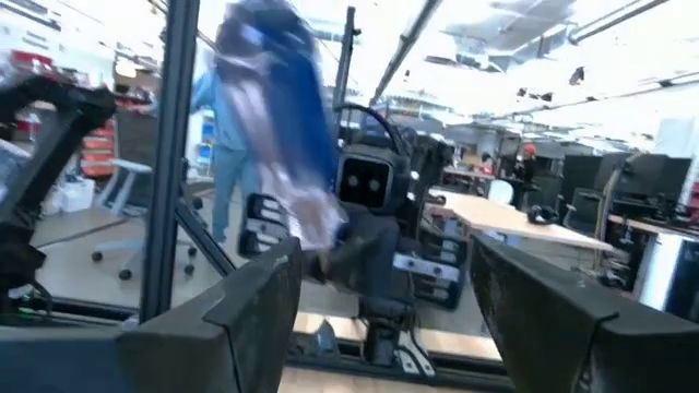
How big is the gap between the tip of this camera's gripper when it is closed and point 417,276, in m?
0.17

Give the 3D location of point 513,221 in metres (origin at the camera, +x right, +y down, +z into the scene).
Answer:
(1.013, 0.164, 2.154)

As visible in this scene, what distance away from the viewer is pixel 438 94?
498.6 cm

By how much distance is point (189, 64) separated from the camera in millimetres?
499

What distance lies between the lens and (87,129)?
0.59 meters

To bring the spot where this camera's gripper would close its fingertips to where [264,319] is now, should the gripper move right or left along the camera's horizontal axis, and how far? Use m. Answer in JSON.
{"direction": "left", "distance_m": 0.028}

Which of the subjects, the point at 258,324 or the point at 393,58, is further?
the point at 393,58

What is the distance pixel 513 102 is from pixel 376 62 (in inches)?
79.68

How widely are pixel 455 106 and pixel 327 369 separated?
16.296ft

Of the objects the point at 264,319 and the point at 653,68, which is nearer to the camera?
the point at 264,319

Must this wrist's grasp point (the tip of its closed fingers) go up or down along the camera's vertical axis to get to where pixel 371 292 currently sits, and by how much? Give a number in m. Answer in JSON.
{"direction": "down", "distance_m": 0.051}

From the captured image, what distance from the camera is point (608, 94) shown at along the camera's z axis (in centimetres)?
474.9

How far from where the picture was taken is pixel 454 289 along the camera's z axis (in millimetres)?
265

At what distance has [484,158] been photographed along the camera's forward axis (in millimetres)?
5080

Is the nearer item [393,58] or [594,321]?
[594,321]

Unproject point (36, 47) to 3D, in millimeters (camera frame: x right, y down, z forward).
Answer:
(-3412, -1608, 3854)

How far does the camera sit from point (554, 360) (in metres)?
0.07

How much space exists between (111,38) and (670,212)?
20.848ft

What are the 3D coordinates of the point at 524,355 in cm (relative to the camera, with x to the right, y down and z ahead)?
(3.9, 3.5, 7.7)

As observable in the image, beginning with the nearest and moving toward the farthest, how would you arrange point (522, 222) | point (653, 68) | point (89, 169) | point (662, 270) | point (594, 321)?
point (594, 321) < point (662, 270) < point (522, 222) < point (89, 169) < point (653, 68)

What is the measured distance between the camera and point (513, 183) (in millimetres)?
4866

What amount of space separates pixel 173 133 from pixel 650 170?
441.9 cm

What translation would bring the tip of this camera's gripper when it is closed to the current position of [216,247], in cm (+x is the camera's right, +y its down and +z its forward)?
(-20.9, 6.2, 42.6)

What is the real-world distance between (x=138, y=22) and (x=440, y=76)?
398.2cm

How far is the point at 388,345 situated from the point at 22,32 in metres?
5.15

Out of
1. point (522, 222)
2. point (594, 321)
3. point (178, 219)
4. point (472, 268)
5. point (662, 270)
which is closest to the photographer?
point (594, 321)

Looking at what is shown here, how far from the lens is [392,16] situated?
4066 mm
